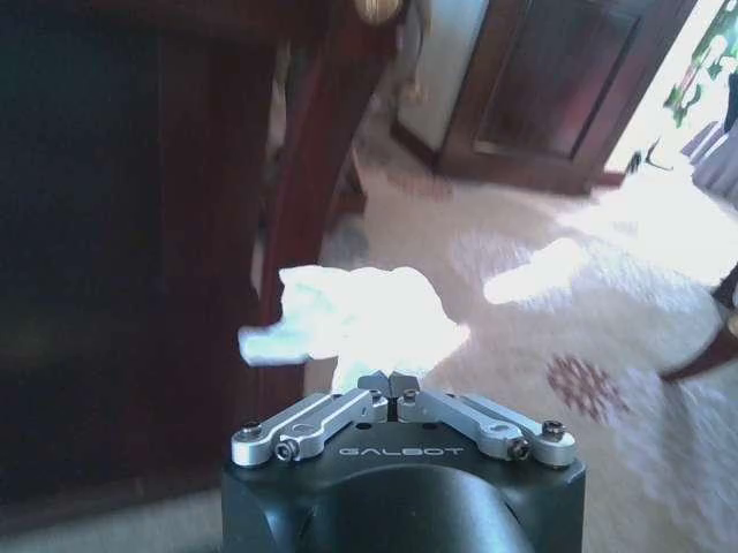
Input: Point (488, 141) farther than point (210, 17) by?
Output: 1664 millimetres
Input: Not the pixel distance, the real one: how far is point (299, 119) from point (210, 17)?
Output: 118 millimetres
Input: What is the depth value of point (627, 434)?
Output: 1024 millimetres
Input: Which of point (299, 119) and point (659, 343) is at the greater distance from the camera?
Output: Point (659, 343)
